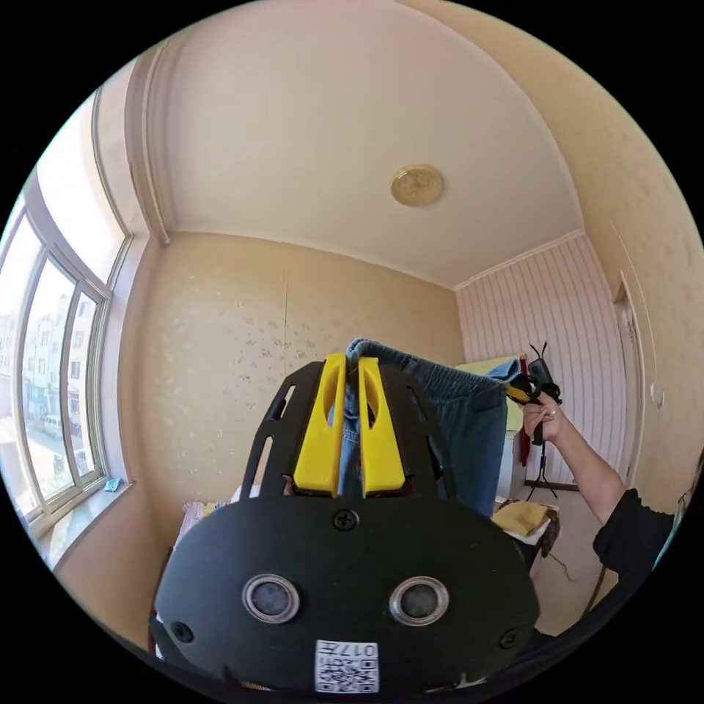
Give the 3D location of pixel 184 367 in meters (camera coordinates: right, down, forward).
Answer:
(-1.304, 0.056, 1.280)

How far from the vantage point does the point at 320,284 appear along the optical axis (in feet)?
6.114

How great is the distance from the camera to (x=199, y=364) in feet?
4.393

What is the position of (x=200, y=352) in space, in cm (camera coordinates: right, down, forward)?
(-119.0, -5.7, 135.1)

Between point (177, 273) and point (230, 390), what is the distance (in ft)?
3.636

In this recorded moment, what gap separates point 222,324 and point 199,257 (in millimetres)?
667

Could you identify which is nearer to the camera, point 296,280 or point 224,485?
point 224,485

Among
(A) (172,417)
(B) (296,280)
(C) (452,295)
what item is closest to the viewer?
(A) (172,417)

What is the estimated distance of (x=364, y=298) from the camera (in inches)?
81.57

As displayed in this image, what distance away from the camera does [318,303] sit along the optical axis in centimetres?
183.9

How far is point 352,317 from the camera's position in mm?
1987

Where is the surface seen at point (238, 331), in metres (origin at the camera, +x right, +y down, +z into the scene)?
(-0.922, -0.222, 1.503)

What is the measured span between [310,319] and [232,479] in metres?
1.509

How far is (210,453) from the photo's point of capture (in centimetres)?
130.1

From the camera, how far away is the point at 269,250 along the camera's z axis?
5.434ft

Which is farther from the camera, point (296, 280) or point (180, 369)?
point (296, 280)

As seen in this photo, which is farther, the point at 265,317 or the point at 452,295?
the point at 452,295

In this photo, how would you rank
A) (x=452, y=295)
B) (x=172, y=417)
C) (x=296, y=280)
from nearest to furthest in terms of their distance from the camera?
1. (x=172, y=417)
2. (x=296, y=280)
3. (x=452, y=295)

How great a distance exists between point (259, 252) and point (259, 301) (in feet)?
1.582

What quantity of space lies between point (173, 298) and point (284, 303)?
0.971 meters

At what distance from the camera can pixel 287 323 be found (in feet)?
5.548

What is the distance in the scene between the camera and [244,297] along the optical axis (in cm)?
153.9

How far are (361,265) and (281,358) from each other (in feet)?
4.237
